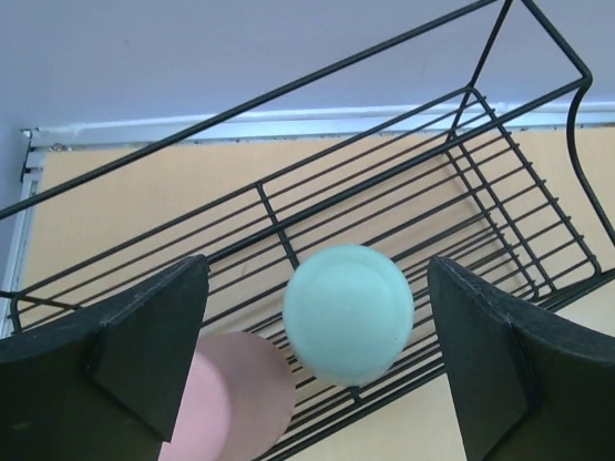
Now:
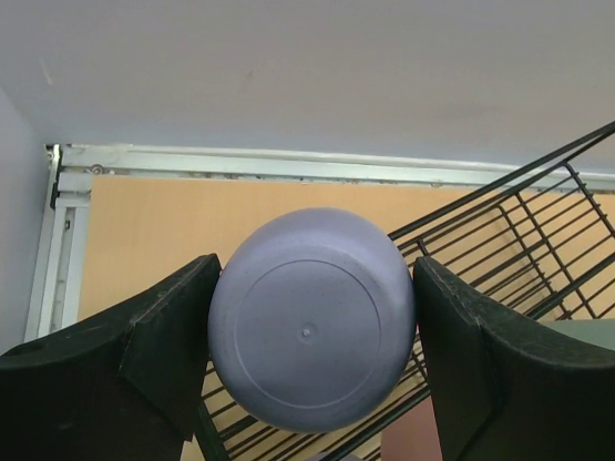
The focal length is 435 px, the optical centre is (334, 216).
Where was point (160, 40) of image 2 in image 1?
[30, 20]
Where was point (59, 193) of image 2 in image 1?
[28, 169]
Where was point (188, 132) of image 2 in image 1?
[121, 105]
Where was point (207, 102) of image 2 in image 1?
[114, 74]
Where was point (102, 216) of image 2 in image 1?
[52, 186]
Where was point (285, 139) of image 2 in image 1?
[208, 102]
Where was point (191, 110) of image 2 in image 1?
[106, 84]
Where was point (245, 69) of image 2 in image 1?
[119, 36]
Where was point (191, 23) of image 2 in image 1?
out of view
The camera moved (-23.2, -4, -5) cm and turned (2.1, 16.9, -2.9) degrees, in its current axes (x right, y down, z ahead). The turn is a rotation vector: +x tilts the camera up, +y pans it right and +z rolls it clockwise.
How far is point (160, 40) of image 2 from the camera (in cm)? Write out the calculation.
In image 1: (30, 20)
Lens distortion: small
With the camera's turn undone = (30, 20) rotated by (-2.1, -16.9, 2.9) degrees = (-194, -43)
Shift in x = -194 - 160 = -354 px
Pixels from centre = -194 - 334 = -528 px
Depth = (focal length * move right - pixels from centre * move ahead) / shift = (435 * (-23.2) - (-528) * (-5)) / (-354) = (-10092 - 2640) / (-354) = -12732 / (-354) = 36.0 cm
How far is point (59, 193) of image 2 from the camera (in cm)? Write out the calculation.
In image 1: (28, 169)
Lens distortion: small
With the camera's turn undone = (28, 169) rotated by (-2.1, -16.9, 2.9) degrees = (-217, 148)
Shift in x = -217 - 59 = -276 px
Pixels from centre = -217 - 334 = -551 px
Depth = (focal length * move right - pixels from centre * move ahead) / shift = (435 * (-23.2) - (-551) * (-5)) / (-276) = (-10092 - 2755) / (-276) = -12847 / (-276) = 46.5 cm
